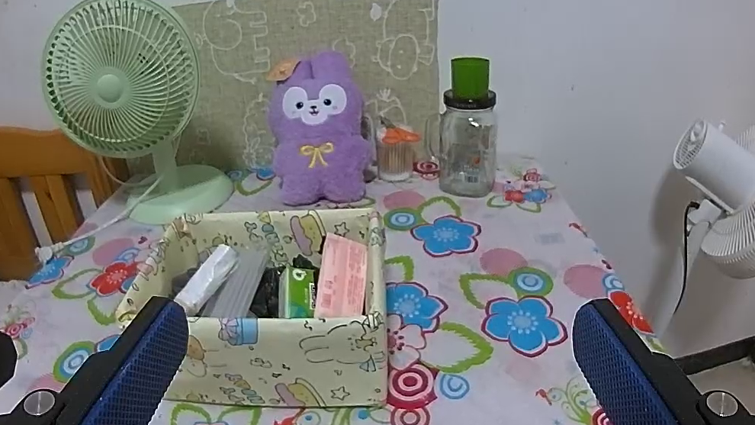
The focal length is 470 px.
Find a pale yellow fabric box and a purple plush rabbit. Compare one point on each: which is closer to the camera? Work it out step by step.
Pale yellow fabric box: pixel (277, 368), depth ≈ 30.6 cm
Purple plush rabbit: pixel (316, 129), depth ≈ 64.1 cm
Compare the depths: 30.6 < 64.1
Closer to the camera: pale yellow fabric box
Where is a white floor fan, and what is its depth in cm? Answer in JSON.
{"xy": [750, 196], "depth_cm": 59.3}
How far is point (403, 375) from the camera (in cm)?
36.5
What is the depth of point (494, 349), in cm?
38.5
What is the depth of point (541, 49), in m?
0.715
